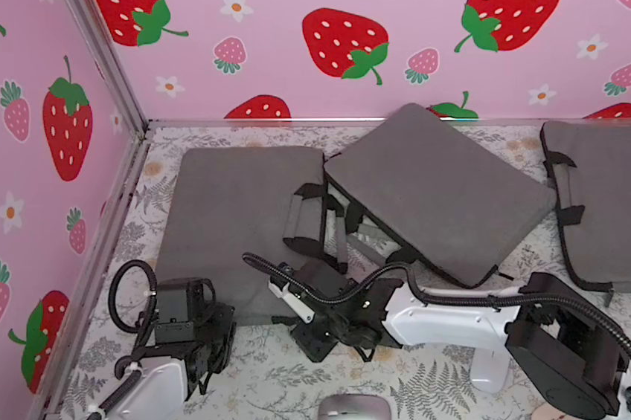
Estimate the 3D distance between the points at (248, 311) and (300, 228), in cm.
18.1
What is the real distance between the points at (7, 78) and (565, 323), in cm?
85.7
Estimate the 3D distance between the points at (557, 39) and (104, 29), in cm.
90.5
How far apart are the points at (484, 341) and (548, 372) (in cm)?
7.5
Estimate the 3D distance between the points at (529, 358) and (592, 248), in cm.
56.7
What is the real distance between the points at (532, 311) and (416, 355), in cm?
38.6
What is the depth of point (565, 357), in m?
0.52
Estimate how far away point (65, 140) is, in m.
0.99
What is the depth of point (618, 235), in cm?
101.6
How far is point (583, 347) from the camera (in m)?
0.54
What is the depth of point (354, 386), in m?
0.87
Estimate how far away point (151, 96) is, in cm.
120.4
